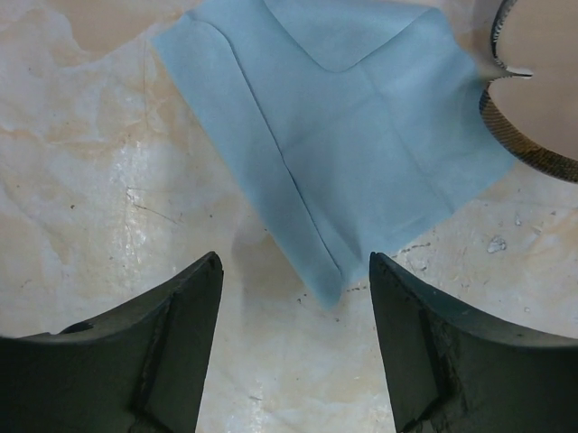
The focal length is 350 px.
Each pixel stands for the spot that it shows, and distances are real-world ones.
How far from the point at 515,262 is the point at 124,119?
0.627ft

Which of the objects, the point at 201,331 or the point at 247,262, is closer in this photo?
the point at 201,331

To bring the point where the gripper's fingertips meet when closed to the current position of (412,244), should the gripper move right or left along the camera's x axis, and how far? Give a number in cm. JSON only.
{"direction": "right", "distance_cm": 5.5}

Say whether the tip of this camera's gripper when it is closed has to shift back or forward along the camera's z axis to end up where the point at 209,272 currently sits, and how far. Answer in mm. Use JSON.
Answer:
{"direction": "back", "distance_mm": 19}

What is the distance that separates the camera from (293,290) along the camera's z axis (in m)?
0.17

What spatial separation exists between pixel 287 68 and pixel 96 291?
0.446 ft

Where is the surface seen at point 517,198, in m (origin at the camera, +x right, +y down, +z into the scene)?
(0.103, -0.008, 0.161)

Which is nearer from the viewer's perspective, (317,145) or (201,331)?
(201,331)

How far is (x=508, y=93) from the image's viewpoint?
0.14m

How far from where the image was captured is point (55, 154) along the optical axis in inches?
6.07

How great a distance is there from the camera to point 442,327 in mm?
75

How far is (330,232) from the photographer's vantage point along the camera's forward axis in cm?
16.2

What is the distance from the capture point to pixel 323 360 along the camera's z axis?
176mm

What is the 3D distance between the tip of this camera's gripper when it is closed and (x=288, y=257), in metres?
0.01

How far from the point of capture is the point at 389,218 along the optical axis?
0.16 meters

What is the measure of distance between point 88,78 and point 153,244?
0.251ft

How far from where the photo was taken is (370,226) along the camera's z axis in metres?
0.16

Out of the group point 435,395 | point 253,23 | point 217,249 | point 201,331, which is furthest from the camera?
point 217,249

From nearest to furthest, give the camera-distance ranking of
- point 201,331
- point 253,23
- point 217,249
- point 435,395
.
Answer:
point 435,395 < point 201,331 < point 253,23 < point 217,249

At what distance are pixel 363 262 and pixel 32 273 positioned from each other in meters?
0.16

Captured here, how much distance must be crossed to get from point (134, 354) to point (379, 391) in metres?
0.15

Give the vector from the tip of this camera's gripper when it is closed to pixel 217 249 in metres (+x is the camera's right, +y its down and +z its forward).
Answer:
(-0.036, -0.004, 0.015)

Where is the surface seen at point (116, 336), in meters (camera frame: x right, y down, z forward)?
(-0.033, 0.022, 0.066)

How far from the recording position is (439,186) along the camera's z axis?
0.522 feet

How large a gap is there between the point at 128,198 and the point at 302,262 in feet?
0.28

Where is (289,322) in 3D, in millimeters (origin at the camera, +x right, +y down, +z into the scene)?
(-2, 51, 172)
